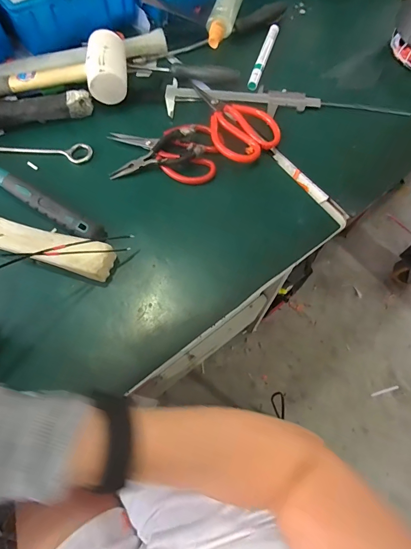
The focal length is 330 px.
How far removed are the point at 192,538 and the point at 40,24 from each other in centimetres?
72.9

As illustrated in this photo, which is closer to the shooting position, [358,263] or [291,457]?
[291,457]

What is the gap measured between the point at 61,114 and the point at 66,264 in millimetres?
244

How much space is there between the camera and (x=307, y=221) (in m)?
0.428

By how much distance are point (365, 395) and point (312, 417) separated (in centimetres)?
17.5

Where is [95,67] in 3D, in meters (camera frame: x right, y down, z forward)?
(-0.149, -0.280, 0.447)

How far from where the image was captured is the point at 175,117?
1.604 feet

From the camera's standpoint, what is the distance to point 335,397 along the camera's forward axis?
102.2 cm

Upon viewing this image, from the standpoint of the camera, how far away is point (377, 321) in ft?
3.665

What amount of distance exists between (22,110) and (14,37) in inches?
6.22

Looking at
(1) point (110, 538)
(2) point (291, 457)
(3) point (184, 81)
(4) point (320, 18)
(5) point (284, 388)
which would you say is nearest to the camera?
(2) point (291, 457)

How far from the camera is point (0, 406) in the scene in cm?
18.2

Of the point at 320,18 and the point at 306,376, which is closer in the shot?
the point at 320,18

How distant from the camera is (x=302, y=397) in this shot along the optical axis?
3.382 ft

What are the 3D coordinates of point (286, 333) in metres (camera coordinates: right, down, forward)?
(0.271, 0.195, 1.101)

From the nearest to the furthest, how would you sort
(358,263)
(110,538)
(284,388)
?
(110,538)
(284,388)
(358,263)

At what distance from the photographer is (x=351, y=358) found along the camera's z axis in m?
1.060

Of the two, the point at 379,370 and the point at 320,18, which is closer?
the point at 320,18

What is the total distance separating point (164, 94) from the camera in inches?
19.46

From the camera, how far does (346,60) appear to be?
53.3 centimetres

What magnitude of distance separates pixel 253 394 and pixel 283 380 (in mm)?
108

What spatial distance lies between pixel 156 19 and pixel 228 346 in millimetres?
855

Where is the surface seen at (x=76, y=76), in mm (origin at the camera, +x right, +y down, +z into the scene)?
(-188, -289, 484)
